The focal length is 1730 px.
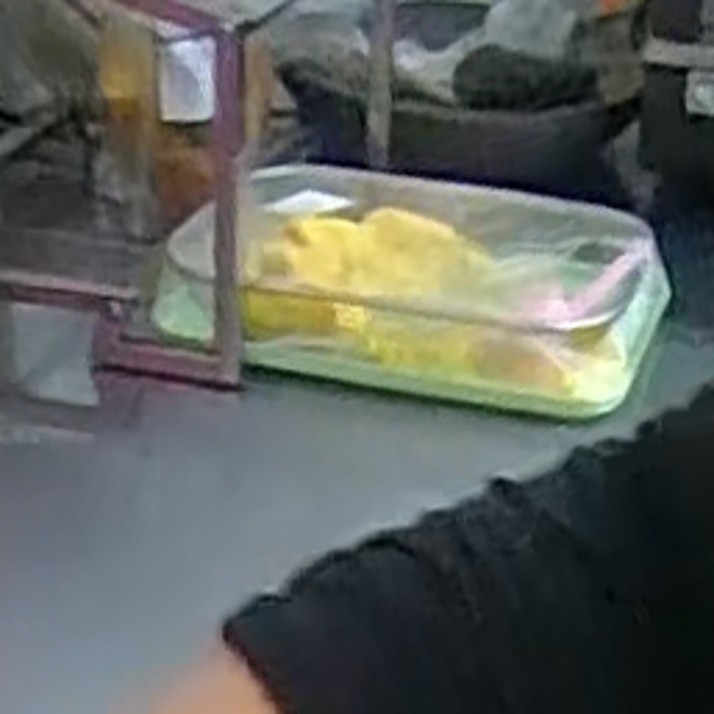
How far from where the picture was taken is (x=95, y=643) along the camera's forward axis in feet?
3.598

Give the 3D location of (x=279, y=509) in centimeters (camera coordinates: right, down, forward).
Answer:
(-5.0, 9.7, 110.0)

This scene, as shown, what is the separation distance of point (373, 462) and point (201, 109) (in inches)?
13.07

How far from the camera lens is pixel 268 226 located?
1135 mm

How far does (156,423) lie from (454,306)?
19.9 cm

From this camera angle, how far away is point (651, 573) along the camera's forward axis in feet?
1.148

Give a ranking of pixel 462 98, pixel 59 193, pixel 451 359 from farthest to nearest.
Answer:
pixel 462 98, pixel 59 193, pixel 451 359

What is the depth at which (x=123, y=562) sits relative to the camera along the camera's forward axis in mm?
1095

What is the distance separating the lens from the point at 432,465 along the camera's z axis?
109.0cm

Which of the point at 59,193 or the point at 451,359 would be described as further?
the point at 59,193

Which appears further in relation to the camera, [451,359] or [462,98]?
[462,98]

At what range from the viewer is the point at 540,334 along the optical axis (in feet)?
3.443

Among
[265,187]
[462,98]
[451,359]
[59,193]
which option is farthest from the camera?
[462,98]

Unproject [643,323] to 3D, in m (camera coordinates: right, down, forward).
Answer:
(0.181, -0.021, 1.095)

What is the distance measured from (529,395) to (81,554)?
0.981ft

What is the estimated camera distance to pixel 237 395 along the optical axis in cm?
108.3

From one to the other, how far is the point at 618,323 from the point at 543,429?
8.0 centimetres

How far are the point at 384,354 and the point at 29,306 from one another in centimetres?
22.1

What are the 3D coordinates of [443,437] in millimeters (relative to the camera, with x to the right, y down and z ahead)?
(54, 51, 1085)

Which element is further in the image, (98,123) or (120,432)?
(98,123)

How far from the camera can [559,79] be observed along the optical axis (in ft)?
4.780

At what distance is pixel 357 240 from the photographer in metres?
1.152

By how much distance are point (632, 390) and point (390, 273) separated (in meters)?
0.176
